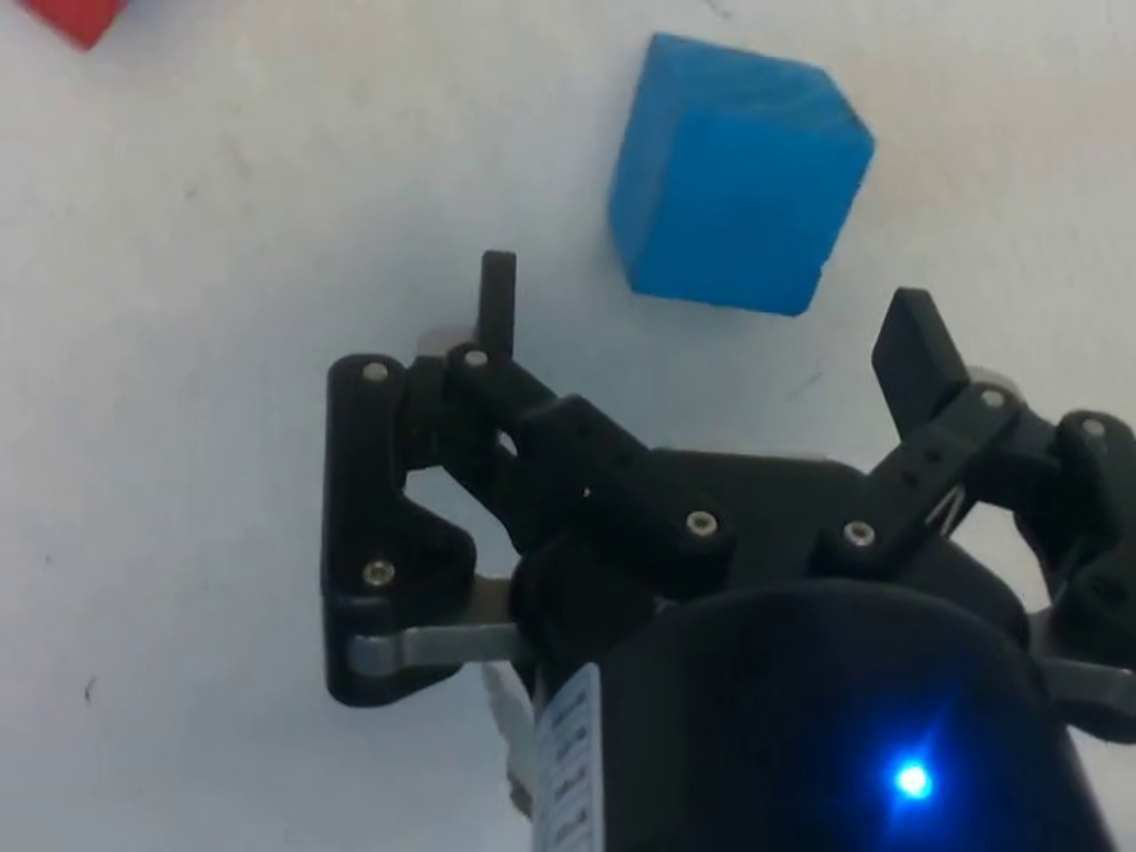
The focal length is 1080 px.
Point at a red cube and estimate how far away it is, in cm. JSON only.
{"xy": [80, 27], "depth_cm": 22.5}
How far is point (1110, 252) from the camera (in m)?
0.340
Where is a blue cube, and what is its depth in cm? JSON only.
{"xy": [748, 149], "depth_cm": 25.2}
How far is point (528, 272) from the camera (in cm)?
32.5
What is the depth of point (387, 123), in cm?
29.3
